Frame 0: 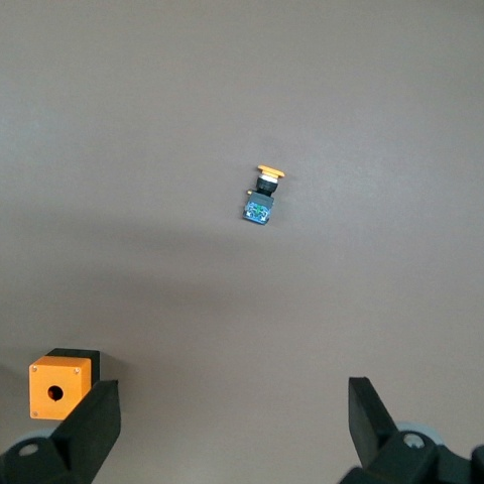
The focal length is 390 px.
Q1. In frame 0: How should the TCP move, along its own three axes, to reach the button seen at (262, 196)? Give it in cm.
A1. 1.9 centimeters right, 8.1 centimeters up, 38.0 centimeters forward

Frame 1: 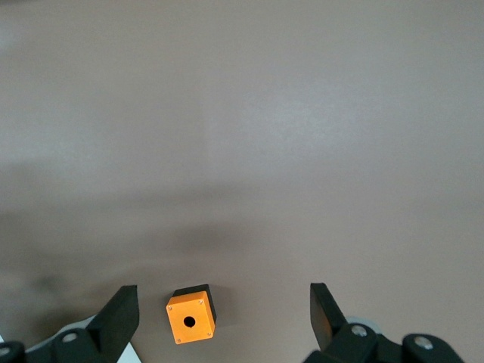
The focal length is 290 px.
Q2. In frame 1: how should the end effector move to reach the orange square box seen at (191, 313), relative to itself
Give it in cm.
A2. 8.0 centimeters left, 21.8 centimeters down, 34.2 centimeters forward

